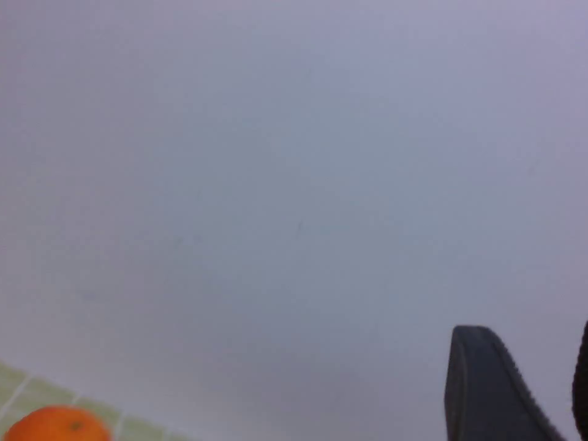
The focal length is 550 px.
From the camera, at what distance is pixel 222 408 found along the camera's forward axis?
59.5 cm

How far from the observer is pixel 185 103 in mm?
526

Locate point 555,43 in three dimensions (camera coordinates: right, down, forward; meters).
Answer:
(0.264, -0.179, 0.551)

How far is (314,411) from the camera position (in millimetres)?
614

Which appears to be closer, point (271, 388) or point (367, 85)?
point (367, 85)

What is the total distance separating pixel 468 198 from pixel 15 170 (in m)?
0.45

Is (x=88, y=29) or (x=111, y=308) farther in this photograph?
(x=111, y=308)

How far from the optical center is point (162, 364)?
22.62 inches

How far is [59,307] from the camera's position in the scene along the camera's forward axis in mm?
548

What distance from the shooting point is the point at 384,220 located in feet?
1.91

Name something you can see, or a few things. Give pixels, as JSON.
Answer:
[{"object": "orange", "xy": [57, 423]}]

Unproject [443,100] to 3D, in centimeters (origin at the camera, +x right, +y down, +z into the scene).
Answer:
(15.1, -12.1, 55.4)

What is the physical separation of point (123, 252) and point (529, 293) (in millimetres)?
449

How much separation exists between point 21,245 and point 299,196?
0.868ft

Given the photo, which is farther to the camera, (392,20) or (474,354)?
(392,20)

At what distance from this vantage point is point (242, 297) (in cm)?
57.6

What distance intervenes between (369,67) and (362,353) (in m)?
0.31

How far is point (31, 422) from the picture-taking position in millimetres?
394
